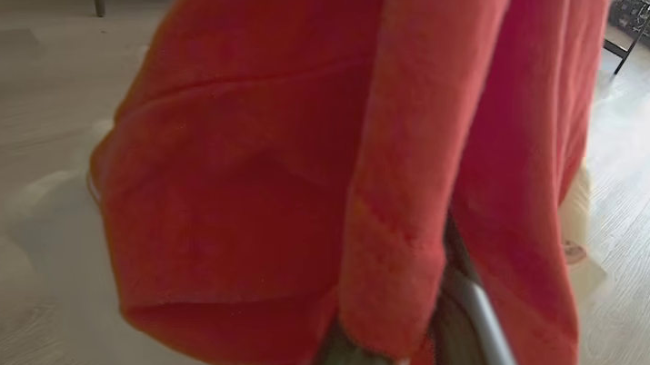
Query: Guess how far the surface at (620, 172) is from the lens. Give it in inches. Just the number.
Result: 48.2
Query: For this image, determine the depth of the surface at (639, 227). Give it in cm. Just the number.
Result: 103.7
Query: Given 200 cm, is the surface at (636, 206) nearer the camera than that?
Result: yes
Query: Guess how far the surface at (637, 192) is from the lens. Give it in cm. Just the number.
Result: 115.3
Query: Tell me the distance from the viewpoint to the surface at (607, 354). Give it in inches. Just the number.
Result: 29.1
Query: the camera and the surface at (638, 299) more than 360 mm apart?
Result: yes
